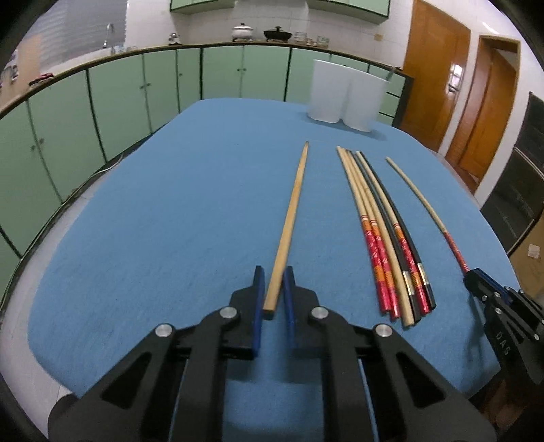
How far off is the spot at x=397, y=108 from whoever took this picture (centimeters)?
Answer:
155.8cm.
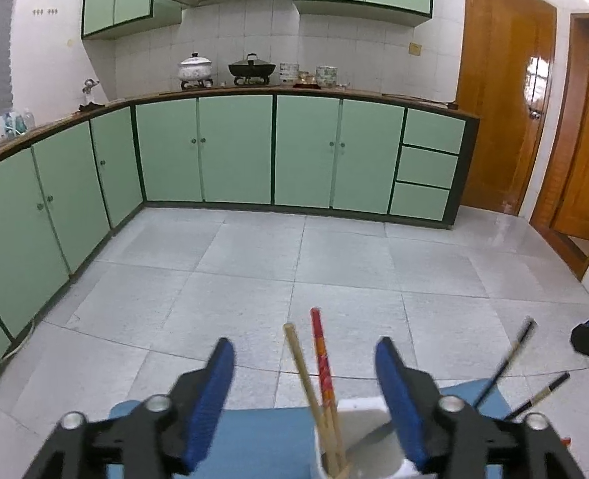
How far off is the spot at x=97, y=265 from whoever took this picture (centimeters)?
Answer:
144.9cm.
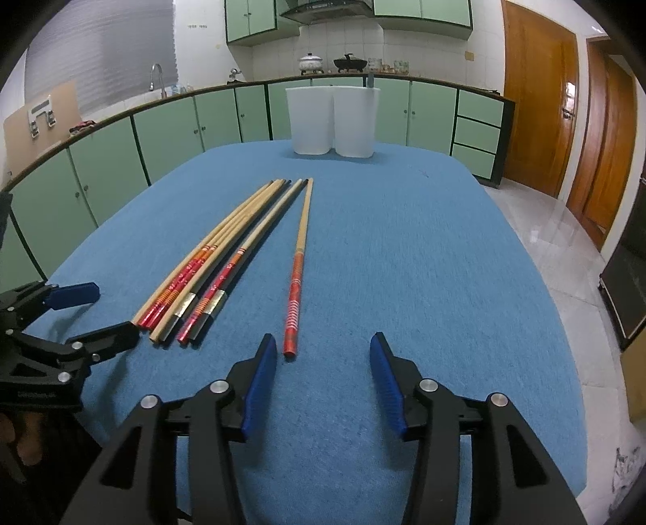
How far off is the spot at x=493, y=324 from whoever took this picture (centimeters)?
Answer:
13.1cm.
